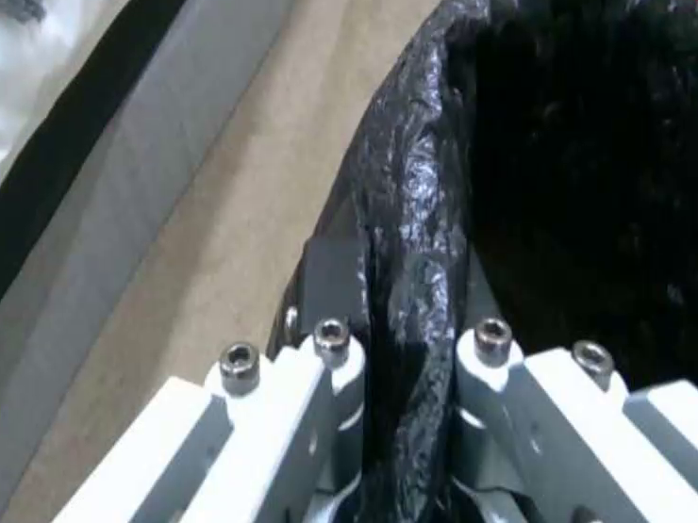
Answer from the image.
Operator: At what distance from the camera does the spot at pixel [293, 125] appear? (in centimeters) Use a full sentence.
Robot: Seen from the camera, the spot at pixel [293, 125] lies at a depth of 78.3 centimeters.
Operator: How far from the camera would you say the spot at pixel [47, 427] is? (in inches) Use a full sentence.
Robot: Measured from the camera, the spot at pixel [47, 427] is 21.5 inches away.
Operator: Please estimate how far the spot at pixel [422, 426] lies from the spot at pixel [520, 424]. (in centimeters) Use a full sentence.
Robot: The distance from the spot at pixel [422, 426] to the spot at pixel [520, 424] is 1.8 centimeters.
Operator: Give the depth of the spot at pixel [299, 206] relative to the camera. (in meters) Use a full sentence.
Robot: The depth of the spot at pixel [299, 206] is 0.691 meters.
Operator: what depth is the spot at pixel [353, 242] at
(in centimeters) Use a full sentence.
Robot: Measured from the camera, the spot at pixel [353, 242] is 11.3 centimeters away.
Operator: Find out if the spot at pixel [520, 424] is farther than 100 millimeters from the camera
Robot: no
